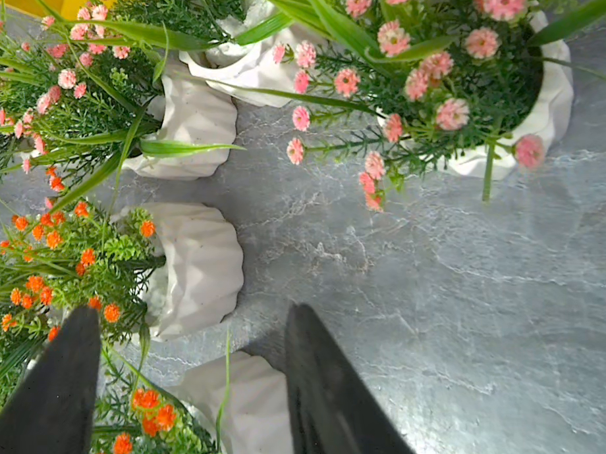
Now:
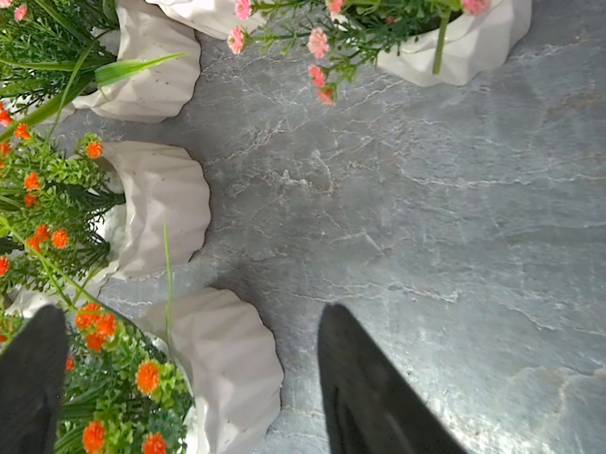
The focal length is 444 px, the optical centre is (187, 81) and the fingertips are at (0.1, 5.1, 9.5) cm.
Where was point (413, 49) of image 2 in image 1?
[459, 161]
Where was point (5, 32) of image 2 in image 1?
[64, 106]
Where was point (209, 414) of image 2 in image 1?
out of view
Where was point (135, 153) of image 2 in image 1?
[175, 218]
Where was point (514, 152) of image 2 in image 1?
[549, 251]
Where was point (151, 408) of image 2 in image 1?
out of view
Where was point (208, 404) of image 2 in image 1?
out of view
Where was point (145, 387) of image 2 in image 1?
out of view
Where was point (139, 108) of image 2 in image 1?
[178, 170]
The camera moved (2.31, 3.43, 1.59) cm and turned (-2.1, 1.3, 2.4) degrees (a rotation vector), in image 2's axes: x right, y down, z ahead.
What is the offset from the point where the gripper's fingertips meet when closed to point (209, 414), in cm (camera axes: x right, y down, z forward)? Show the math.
Match in image 1: out of view, so can't triangulate
Estimated depth ≈ 22.7 cm
Right of the camera ≈ 1.1 cm
Down from the camera ≈ 15.9 cm
Offset = (right, down, depth) - fingertips = (1.1, 15.9, 22.7) - (0.1, 5.1, 9.5) = (1.0, 10.8, 13.2) cm
Between the fingers? no
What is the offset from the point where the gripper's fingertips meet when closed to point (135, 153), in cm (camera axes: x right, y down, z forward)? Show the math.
Match in image 1: (175, 218)
Lens distortion: small, but non-square pixels can throw off triangulation
Estimated depth ≈ 30.5 cm
Right of the camera ≈ -3.6 cm
Down from the camera ≈ 4.6 cm
Offset = (right, down, depth) - fingertips = (-3.6, 4.6, 30.5) - (0.1, 5.1, 9.5) = (-3.7, -0.5, 21.0) cm
Between the fingers? no
